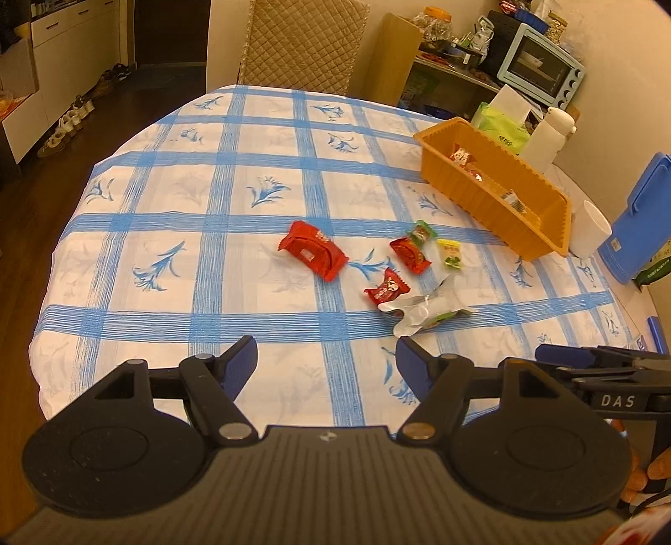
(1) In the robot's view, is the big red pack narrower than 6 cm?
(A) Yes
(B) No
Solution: A
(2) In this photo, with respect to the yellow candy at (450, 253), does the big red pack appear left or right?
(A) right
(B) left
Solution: B
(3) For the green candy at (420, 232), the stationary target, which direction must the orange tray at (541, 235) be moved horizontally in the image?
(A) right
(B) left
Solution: B
